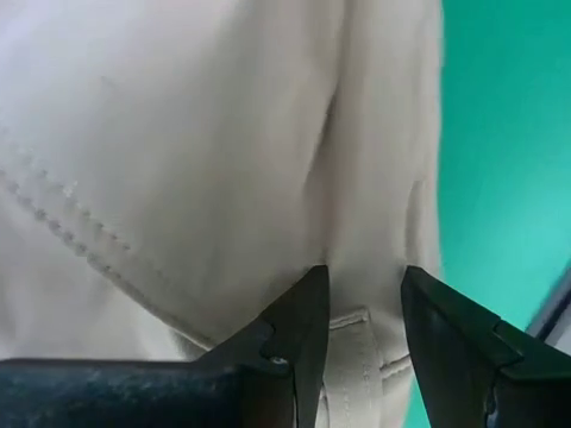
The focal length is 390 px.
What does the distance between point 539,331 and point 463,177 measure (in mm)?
85

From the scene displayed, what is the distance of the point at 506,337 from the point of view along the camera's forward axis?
0.204 feet

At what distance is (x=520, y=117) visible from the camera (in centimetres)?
15.1

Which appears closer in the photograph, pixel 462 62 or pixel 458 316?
pixel 458 316

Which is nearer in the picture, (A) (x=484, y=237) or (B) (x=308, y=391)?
(B) (x=308, y=391)

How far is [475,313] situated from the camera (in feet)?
0.235

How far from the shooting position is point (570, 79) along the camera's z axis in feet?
0.490

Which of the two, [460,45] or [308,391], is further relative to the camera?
[460,45]

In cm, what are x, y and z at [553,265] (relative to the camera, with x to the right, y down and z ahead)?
(12.3, 2.4, 16.5)

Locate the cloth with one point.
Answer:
(173,142)

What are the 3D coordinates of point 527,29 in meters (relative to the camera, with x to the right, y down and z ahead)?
(0.096, -0.073, 0.144)

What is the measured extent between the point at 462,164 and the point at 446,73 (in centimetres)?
3.7

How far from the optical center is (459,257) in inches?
6.35

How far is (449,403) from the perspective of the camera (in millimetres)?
70

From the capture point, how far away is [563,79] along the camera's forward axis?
14.9 cm

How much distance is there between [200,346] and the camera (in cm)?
12.7

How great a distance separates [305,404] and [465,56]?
13.9cm

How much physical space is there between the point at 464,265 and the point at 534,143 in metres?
0.060
